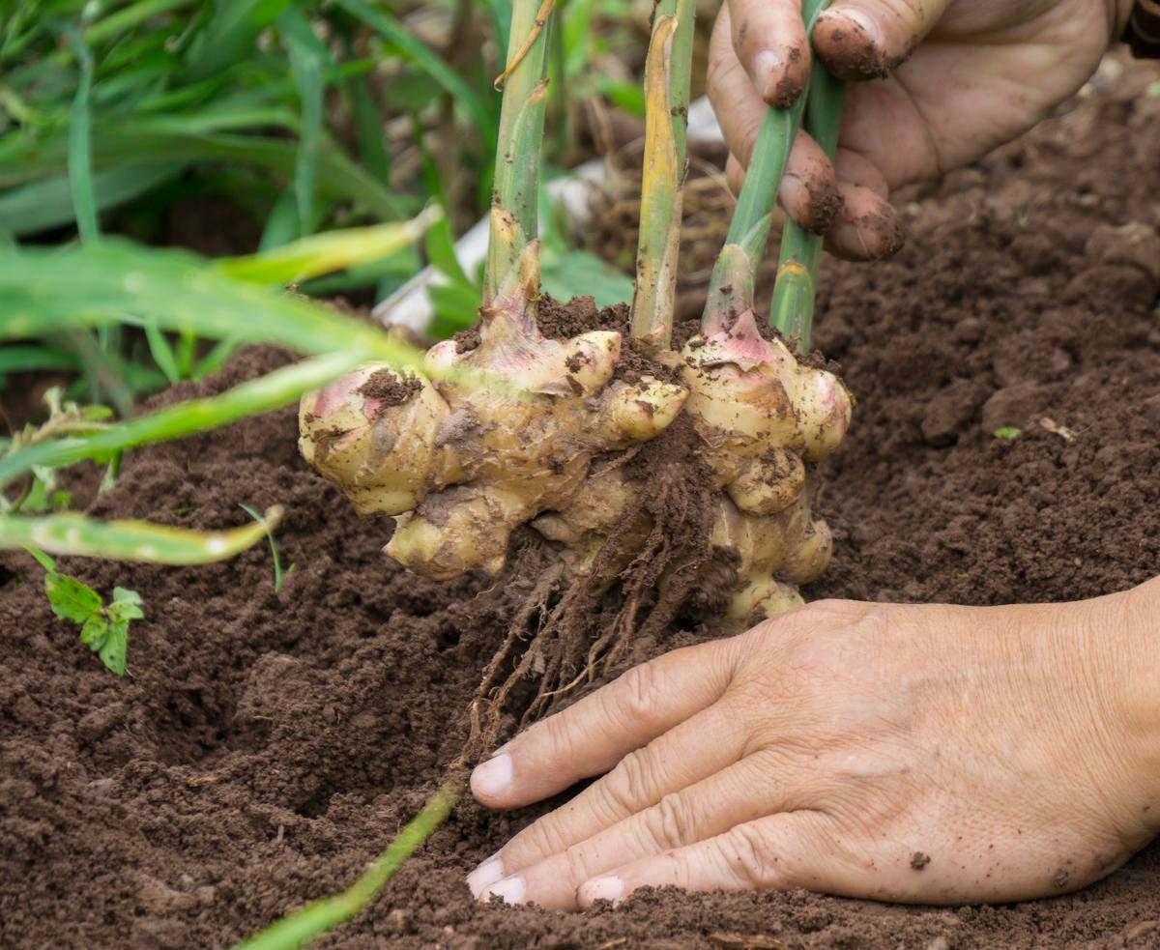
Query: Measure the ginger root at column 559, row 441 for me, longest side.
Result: 163 millimetres
